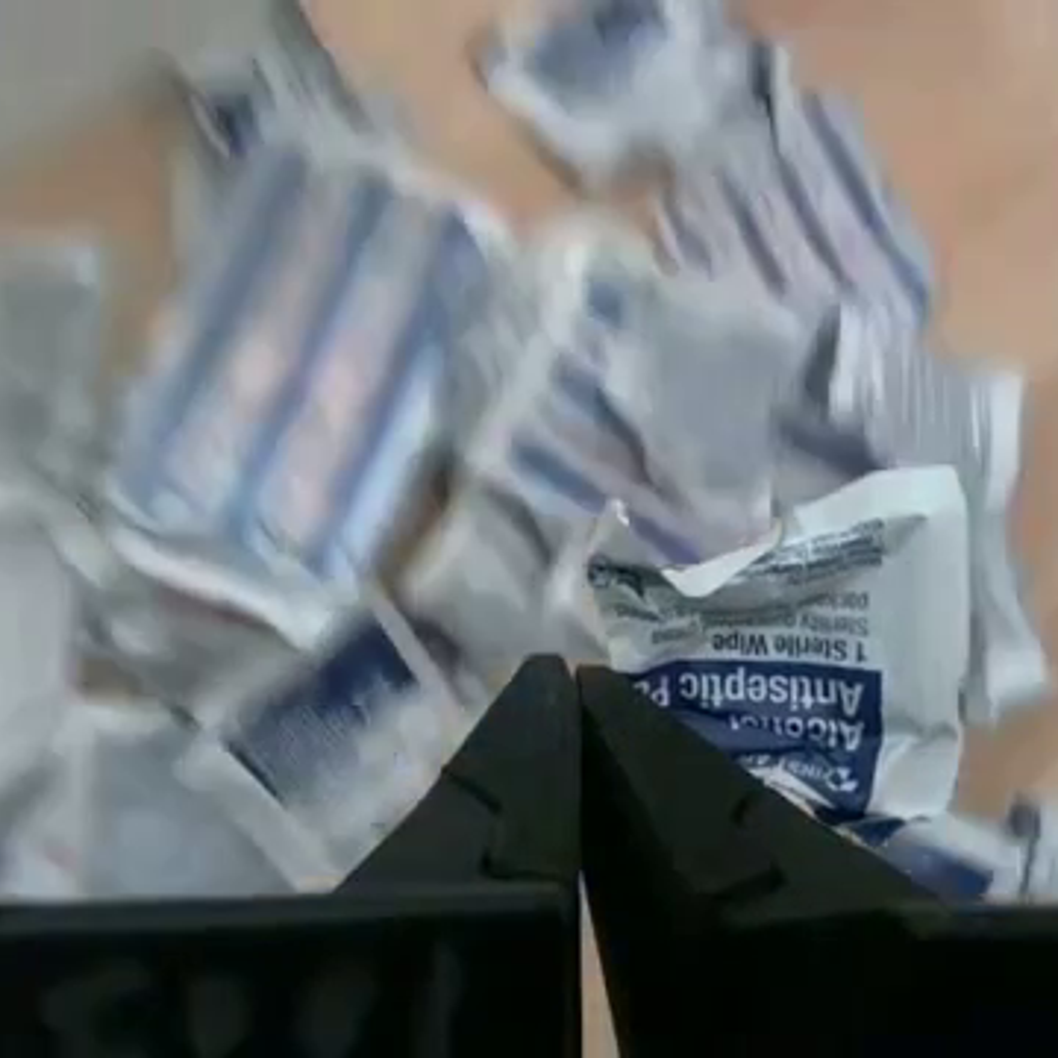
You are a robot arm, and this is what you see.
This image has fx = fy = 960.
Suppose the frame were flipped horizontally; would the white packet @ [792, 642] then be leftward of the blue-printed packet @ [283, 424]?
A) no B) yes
B)
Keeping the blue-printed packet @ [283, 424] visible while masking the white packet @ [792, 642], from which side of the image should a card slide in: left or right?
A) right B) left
A)
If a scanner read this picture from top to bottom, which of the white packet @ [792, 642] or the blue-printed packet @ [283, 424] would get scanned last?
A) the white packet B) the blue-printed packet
A)
